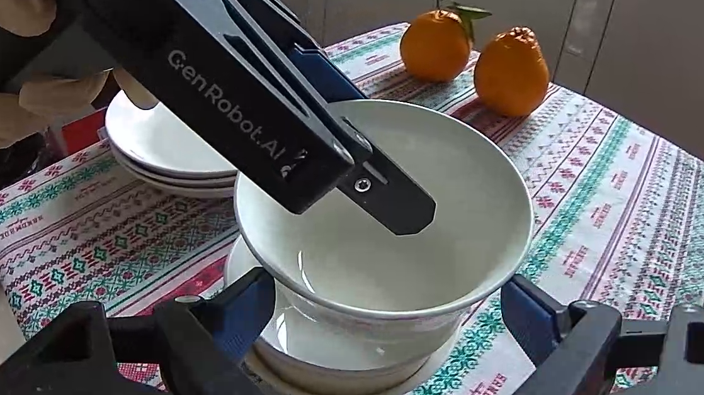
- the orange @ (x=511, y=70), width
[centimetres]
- Around 7.9 centimetres across.
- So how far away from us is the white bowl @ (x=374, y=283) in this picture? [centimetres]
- Around 17.8 centimetres.
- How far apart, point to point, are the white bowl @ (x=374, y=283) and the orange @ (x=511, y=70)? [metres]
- Just about 0.338 metres.
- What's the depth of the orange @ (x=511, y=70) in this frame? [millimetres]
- 455 millimetres or so.
